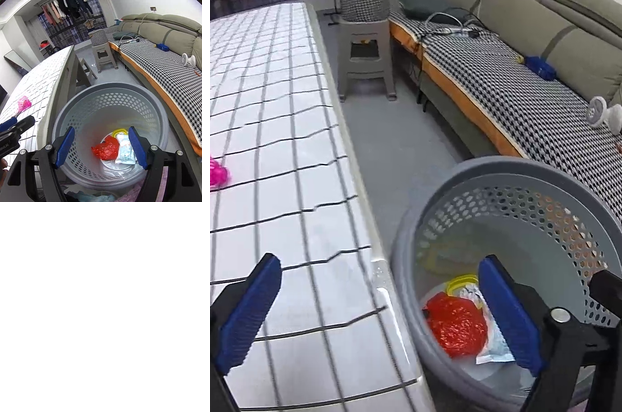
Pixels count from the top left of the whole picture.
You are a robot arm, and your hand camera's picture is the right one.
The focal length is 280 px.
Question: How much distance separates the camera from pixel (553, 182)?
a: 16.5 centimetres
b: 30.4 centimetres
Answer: b

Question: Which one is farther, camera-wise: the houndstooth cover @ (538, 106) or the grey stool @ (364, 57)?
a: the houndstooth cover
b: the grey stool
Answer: b

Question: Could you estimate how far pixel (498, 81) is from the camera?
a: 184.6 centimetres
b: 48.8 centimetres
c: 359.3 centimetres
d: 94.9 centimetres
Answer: d

